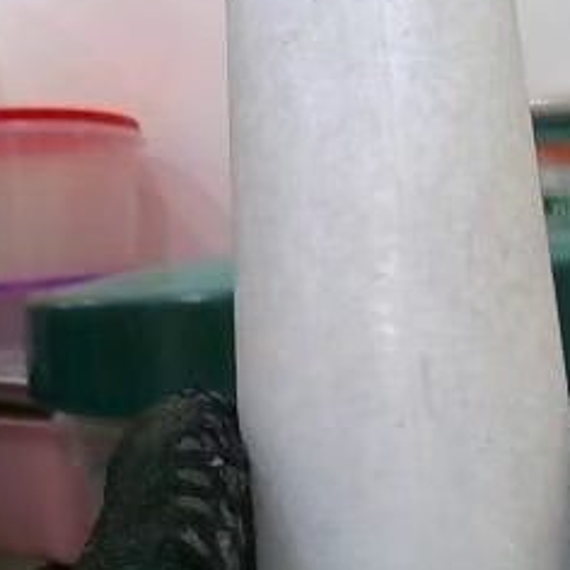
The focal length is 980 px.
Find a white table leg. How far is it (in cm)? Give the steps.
Location: (402, 293)
Edge pixels: (241, 401), (564, 380)
Size in pixels = sqrt((564 - 241)**2 + (401 - 380)**2) = 324 px
Physical size ~ 2.8 cm
Distance from the camera = focal length * physical size / size in pixels = 980 * 2.8 / 324 = 8.5 cm
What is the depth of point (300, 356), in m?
0.08
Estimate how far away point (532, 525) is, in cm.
7.8
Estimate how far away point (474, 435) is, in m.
0.08
